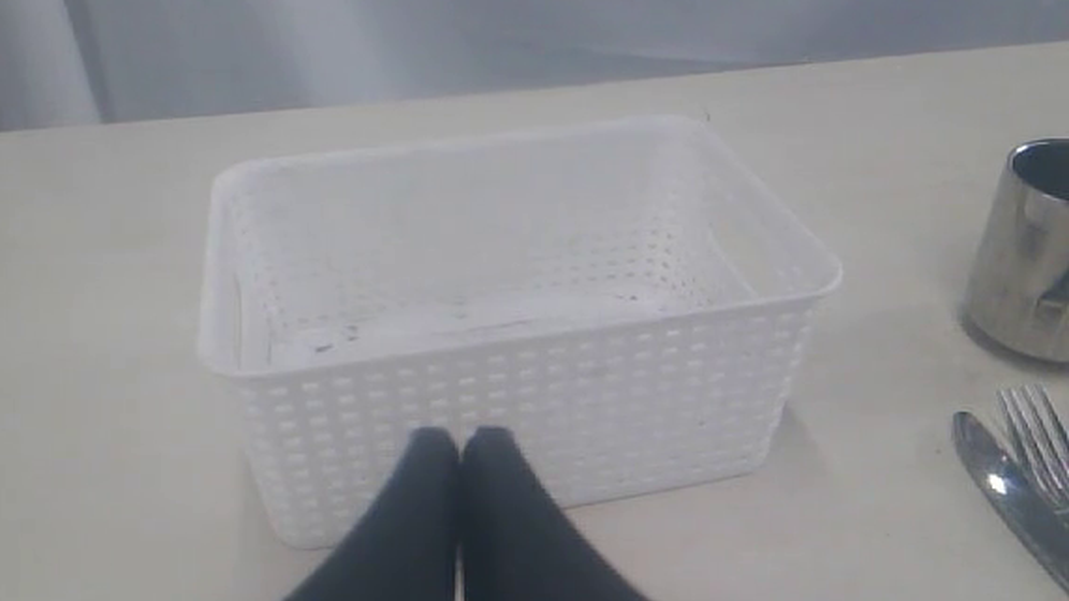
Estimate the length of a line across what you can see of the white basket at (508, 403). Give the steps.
True size ~ 20.0 cm
Opposite edges: (203, 364), (830, 294)
Size in pixels = sqrt((830 - 203)**2 + (364 - 294)**2) = 631 px
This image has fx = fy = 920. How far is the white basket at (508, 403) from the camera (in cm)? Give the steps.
Distance from the camera = focal length * true size / size in pixels = 920 * 20.0 / 631 = 29.2 cm
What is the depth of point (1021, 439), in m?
0.37
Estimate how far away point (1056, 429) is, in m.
0.37
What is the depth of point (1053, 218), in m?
0.37
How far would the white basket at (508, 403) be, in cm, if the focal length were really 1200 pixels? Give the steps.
Distance from the camera = focal length * true size / size in pixels = 1200 * 20.0 / 631 = 38.0 cm
